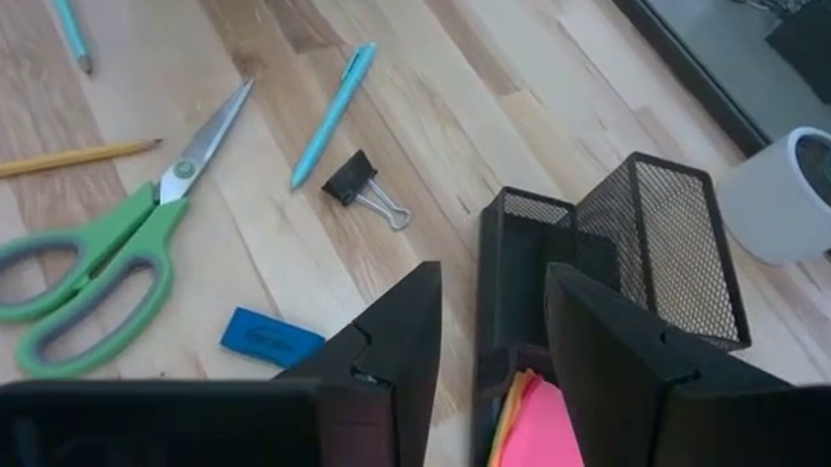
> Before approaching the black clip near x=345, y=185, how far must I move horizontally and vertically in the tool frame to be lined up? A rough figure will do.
Left: 7 cm; down: 5 cm
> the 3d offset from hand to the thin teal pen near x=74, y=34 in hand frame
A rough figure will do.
Left: 24 cm; up: 4 cm; forward: 22 cm
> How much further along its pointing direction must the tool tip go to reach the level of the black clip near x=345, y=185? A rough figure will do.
20 cm
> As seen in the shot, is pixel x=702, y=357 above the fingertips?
No
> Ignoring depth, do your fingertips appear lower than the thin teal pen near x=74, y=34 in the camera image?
Yes
